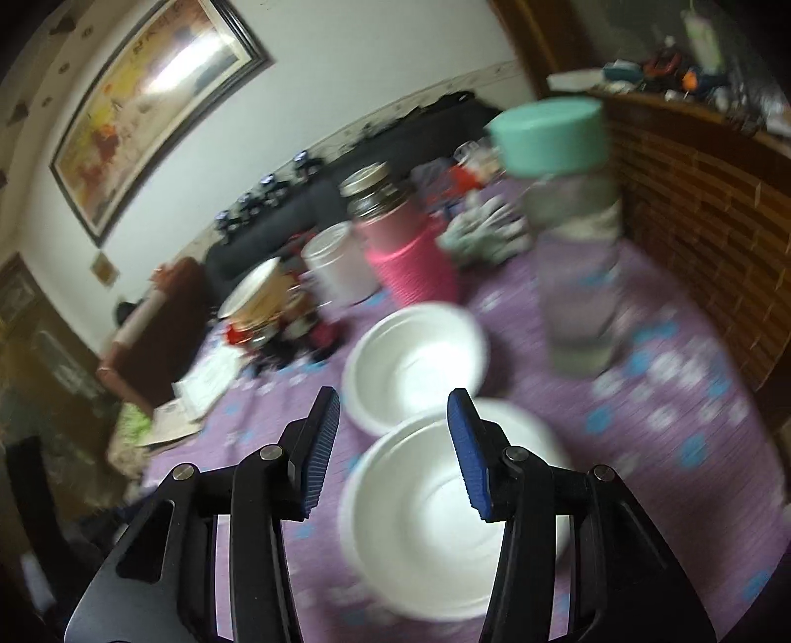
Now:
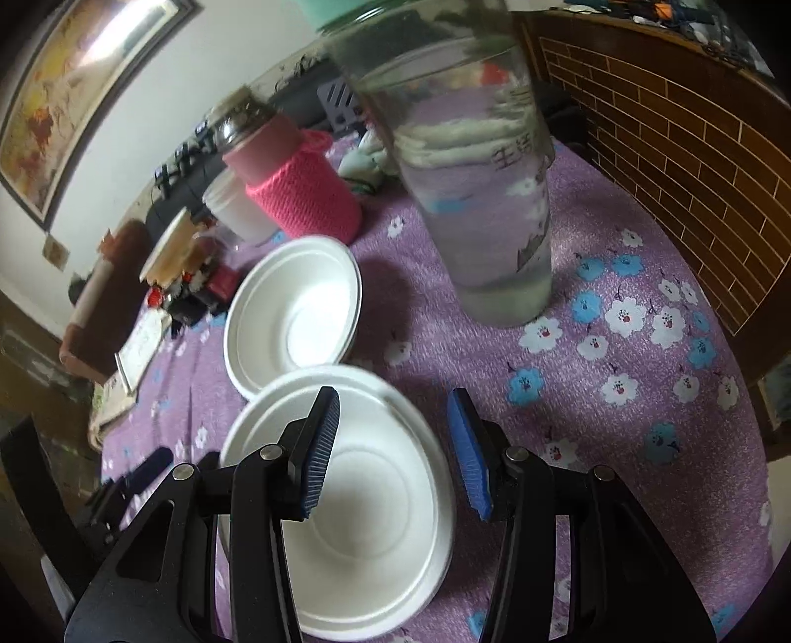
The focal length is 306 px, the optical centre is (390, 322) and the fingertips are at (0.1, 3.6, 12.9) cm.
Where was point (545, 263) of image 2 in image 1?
[611, 331]
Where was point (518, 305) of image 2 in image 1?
[594, 362]
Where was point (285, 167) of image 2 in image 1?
[414, 242]
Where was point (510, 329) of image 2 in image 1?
[586, 380]
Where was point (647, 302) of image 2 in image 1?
[680, 355]
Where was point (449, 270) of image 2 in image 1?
[548, 336]
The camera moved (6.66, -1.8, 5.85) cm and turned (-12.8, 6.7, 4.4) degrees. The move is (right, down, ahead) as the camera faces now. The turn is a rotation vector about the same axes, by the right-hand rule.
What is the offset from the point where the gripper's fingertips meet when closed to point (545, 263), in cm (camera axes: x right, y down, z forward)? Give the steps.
Same point in image 1: (611, 331)
Lens distortion: too large to triangulate
Estimated depth: about 14.5 cm
Right of the camera: about 8.2 cm
Down from the camera: about -3.1 cm
Offset = (right, down, depth) - fingertips = (8.2, -3.1, 14.5) - (0.1, 3.6, 12.9) = (8.1, -6.7, 1.6) cm
Between the fingers? no
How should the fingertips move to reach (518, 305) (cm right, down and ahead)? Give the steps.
Same point in image 1: (594, 362)
Lens distortion: too large to triangulate
Estimated depth: about 16.5 cm
Right of the camera: about 7.4 cm
Down from the camera: about -1.0 cm
Offset = (right, down, depth) - fingertips = (7.4, -1.0, 16.5) - (0.1, 3.6, 12.9) = (7.3, -4.6, 3.6) cm
Between the fingers? no
